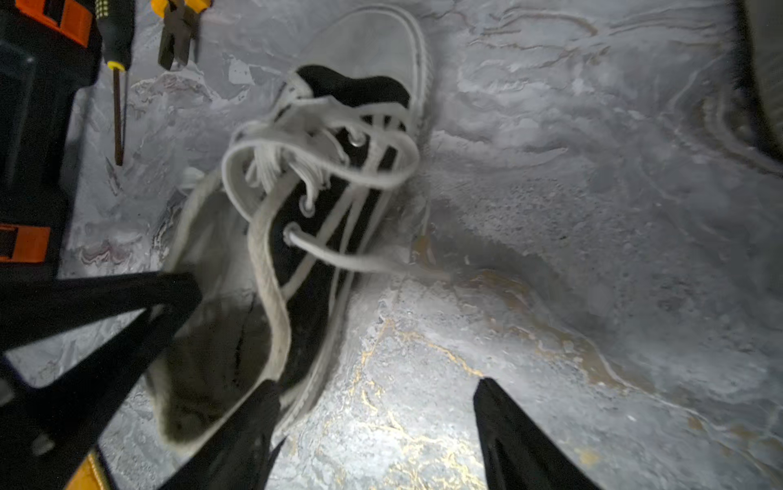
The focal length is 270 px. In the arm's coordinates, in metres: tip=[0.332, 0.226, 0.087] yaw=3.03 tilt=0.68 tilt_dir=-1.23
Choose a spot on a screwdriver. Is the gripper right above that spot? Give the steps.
Screwdriver: at (115, 21)
Going straight down, the gripper lands at: (423, 346)
Gap right in the image: about -0.317 m
Gap up in the image: about 0.288 m
Image right, in the arm's axes = (cos(yaw), sin(yaw)) = (cos(3.03), sin(3.03)) = (-0.994, 0.111)
Image up, in the arm's axes = (-sin(yaw), cos(yaw)) = (-0.111, -0.994)
Move = gap right * image right + gap up * image up = -0.317 * (-0.994, 0.111) + 0.288 * (-0.111, -0.994) = (0.283, -0.321) m
New position = tip + move = (0.332, 0.226) + (0.283, -0.321) = (0.615, -0.095) m
Distance to move = sqrt(0.283^2 + (-0.321)^2) = 0.428 m
Lined up (within 0.02 m)? 0.428 >= 0.02, so no
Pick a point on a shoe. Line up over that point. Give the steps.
Shoe: at (311, 198)
Going straight down, the gripper lands at: (423, 346)
Gap right in the image: about -0.044 m
Gap up in the image: about 0.075 m
Image right, in the arm's axes = (cos(yaw), sin(yaw)) = (cos(3.03), sin(3.03)) = (-0.994, 0.111)
Image up, in the arm's axes = (-sin(yaw), cos(yaw)) = (-0.111, -0.994)
Move = gap right * image right + gap up * image up = -0.044 * (-0.994, 0.111) + 0.075 * (-0.111, -0.994) = (0.035, -0.079) m
New position = tip + move = (0.332, 0.226) + (0.035, -0.079) = (0.367, 0.147) m
Distance to move = sqrt(0.035^2 + (-0.079)^2) = 0.086 m
Lined up before moving (within 0.02 m)? 0.086 >= 0.02, so no
